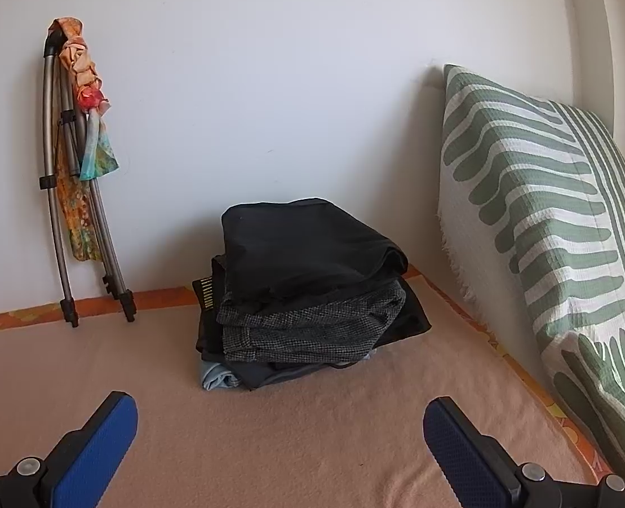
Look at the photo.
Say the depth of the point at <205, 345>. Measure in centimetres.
43
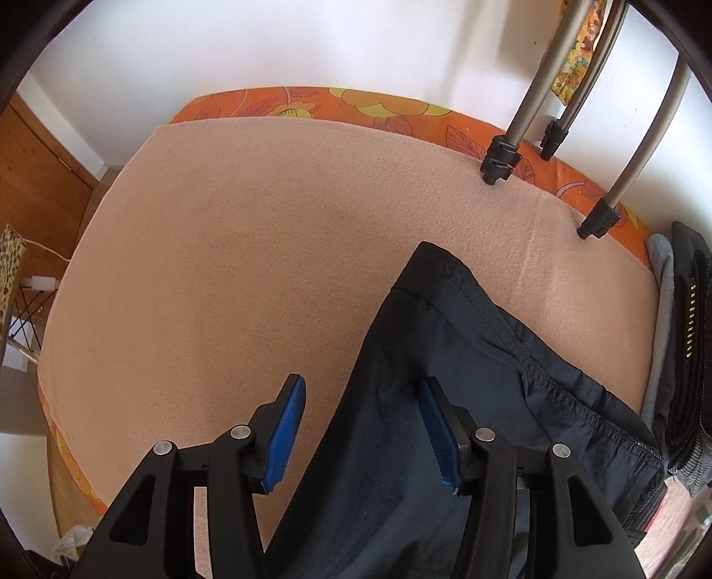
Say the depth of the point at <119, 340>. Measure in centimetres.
19
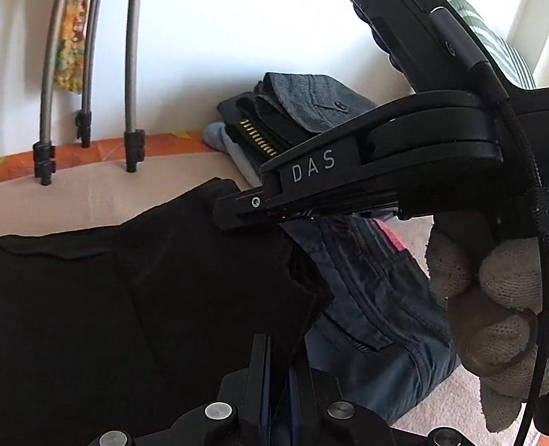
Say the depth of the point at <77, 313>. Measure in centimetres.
18
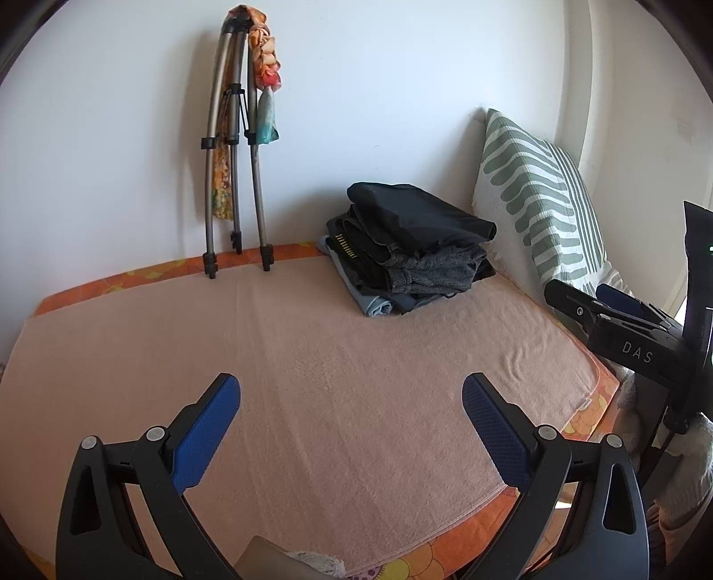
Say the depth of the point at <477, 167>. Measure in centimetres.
69
